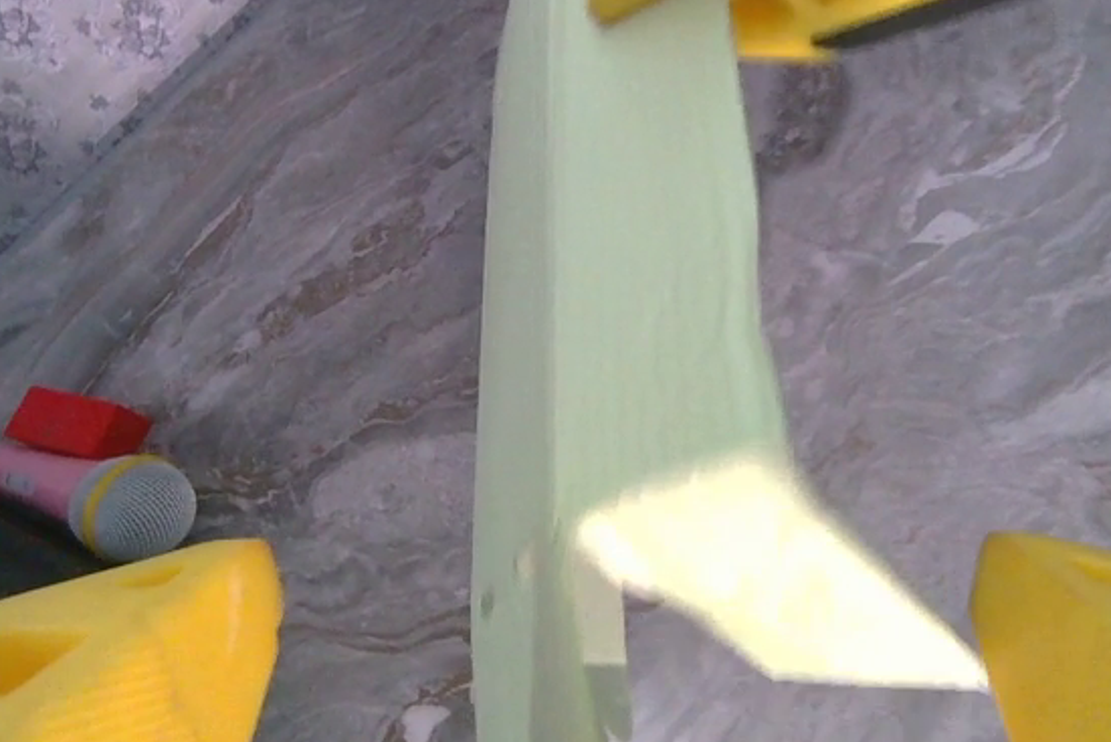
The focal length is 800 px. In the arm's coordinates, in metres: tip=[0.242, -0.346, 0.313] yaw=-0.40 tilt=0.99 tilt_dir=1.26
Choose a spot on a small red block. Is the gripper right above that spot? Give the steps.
Small red block: at (59, 423)
Where the gripper would land: (623, 585)
Offset right in the image ≈ -0.336 m
Offset up in the image ≈ 0.134 m
Image right, in the arm's axes = (cos(yaw), sin(yaw)) = (cos(-0.40), sin(-0.40)) = (0.921, -0.389)
Image up, in the arm's axes = (-sin(yaw), cos(yaw)) = (0.389, 0.921)
Move = offset right × image right + offset up × image up = -0.336 × (0.921, -0.389) + 0.134 × (0.389, 0.921) = (-0.257, 0.254) m
Goal = tip + move = (0.242, -0.346) + (-0.257, 0.254) = (-0.015, -0.092) m
Length of the move = √((-0.257)² + 0.254²) = 0.361 m
Lined up (within 0.02 m)? 0.361 ≥ 0.02, so no
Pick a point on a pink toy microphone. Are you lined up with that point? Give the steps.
Pink toy microphone: at (126, 506)
Where the gripper would land: (623, 585)
Offset right in the image ≈ -0.269 m
Offset up in the image ≈ 0.084 m
Image right, in the arm's axes = (cos(yaw), sin(yaw)) = (cos(-0.40), sin(-0.40)) = (0.921, -0.389)
Image up, in the arm's axes = (-sin(yaw), cos(yaw)) = (0.389, 0.921)
Move = offset right × image right + offset up × image up = -0.269 × (0.921, -0.389) + 0.084 × (0.389, 0.921) = (-0.215, 0.182) m
Goal = tip + move = (0.242, -0.346) + (-0.215, 0.182) = (0.027, -0.164) m
Length of the move = √((-0.215)² + 0.182²) = 0.282 m
Lined up (within 0.02 m)? 0.282 ≥ 0.02, so no
